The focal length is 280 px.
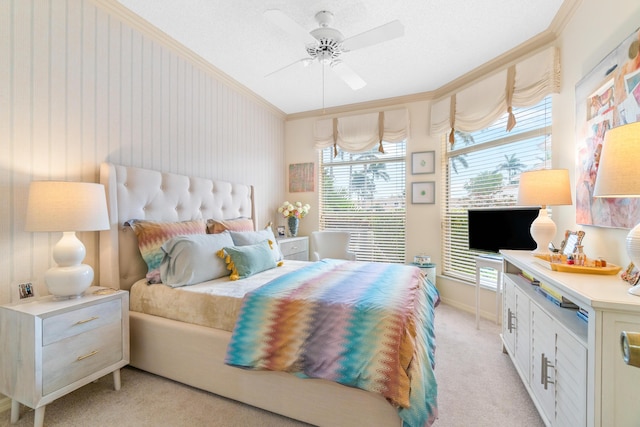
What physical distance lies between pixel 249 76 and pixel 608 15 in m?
3.08

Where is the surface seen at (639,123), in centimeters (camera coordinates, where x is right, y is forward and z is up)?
(115, 99, 32)

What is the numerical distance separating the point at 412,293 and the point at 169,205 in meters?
2.22

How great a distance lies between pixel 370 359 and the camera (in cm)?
133

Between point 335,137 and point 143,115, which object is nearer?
point 143,115

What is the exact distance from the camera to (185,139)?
9.33 ft

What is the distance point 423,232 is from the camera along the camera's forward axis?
3.85m

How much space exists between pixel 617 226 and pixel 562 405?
100cm

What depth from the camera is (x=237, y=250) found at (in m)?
2.29

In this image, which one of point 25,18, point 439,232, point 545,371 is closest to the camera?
point 545,371

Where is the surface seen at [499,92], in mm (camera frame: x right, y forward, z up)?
(1912, 2932, 1289)

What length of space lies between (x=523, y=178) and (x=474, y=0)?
1411 mm

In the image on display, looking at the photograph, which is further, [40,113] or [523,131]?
[523,131]

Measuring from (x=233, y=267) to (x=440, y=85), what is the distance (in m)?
3.33

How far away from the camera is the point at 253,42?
2.60 m

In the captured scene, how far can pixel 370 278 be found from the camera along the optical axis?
2033 millimetres

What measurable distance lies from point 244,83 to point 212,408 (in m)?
3.35

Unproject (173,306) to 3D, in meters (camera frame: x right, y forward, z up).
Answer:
(-1.02, 1.92, -0.65)

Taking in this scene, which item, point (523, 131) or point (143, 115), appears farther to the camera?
point (523, 131)

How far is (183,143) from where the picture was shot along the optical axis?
9.26 ft

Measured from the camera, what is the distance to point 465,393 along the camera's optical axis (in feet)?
6.02

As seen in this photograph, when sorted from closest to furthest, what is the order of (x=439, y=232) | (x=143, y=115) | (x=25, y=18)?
(x=25, y=18) < (x=143, y=115) < (x=439, y=232)

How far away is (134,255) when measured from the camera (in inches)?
87.4
